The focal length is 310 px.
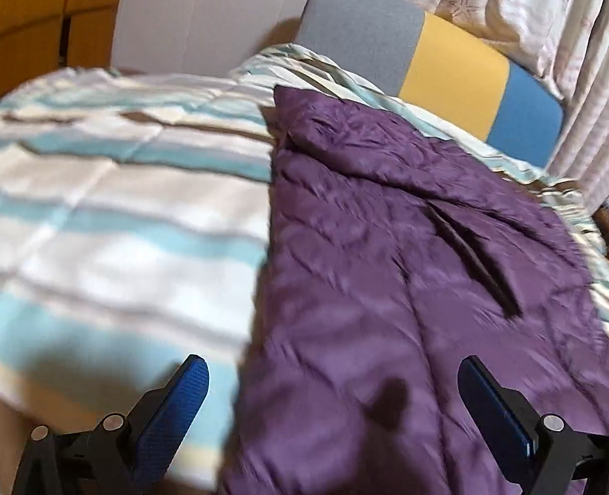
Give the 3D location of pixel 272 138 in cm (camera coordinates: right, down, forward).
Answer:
(-3.8, -12.2, 33.0)

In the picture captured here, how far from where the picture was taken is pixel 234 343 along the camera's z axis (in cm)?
13.5

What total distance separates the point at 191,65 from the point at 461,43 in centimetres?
115.2

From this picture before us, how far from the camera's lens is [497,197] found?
0.369 meters

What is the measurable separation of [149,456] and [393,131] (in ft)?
1.347

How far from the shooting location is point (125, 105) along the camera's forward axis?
13.11 inches

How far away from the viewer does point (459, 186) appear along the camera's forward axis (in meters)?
0.340

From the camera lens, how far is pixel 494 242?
0.237 meters

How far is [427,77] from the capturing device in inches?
34.27

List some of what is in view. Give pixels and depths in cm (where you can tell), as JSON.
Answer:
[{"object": "striped duvet", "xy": [86, 221], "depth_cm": 16.3}, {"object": "purple quilted jacket", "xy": [384, 290]}]

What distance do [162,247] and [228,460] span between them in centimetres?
11.6

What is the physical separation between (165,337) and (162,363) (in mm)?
12

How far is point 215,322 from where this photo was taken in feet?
0.454

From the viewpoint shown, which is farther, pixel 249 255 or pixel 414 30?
pixel 414 30

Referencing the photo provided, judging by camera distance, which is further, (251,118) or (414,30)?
(414,30)

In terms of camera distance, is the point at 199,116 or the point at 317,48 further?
the point at 317,48

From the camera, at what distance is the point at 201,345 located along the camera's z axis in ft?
0.420

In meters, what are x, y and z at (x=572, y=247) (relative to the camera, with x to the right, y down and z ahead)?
(0.418, -0.013, 0.350)
